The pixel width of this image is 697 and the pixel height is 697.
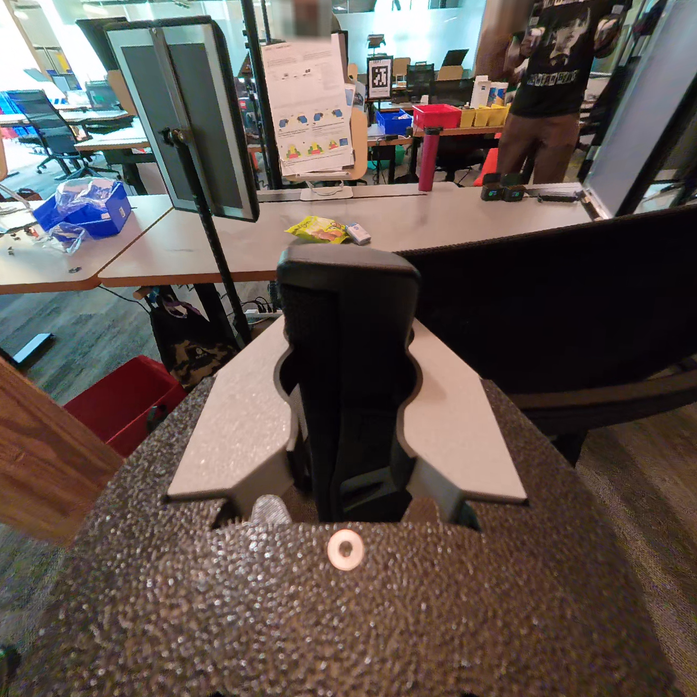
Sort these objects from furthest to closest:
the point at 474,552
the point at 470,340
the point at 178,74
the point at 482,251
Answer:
the point at 178,74, the point at 470,340, the point at 482,251, the point at 474,552

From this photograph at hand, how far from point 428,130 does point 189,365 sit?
1286 millimetres

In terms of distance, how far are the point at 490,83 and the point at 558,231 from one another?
3.078 metres

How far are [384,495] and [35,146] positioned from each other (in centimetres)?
746.9

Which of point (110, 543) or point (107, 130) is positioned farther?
point (107, 130)

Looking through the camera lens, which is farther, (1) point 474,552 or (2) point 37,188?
(2) point 37,188

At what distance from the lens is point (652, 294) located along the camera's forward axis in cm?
18.9

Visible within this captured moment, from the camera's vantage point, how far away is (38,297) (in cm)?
214.3

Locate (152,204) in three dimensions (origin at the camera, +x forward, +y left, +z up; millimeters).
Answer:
(1272, 840, 621)

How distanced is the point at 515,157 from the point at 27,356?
2.725 metres

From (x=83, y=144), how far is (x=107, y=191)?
1.785m

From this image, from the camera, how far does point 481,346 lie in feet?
0.607

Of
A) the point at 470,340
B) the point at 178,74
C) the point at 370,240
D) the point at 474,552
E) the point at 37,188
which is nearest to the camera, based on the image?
the point at 474,552

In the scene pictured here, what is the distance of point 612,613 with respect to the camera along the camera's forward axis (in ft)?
0.153

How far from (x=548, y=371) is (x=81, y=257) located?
4.102 feet

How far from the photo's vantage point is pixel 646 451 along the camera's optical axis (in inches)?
45.83

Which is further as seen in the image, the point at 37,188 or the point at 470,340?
the point at 37,188

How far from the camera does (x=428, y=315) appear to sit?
150mm

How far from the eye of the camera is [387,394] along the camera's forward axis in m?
0.118

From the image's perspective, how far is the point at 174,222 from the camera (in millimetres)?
1113

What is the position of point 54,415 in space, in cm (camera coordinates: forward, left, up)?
(66.0, 65.2, -14.9)

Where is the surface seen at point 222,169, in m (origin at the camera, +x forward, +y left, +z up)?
(0.621, 0.264, 0.377)

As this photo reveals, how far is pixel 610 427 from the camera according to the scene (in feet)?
4.076
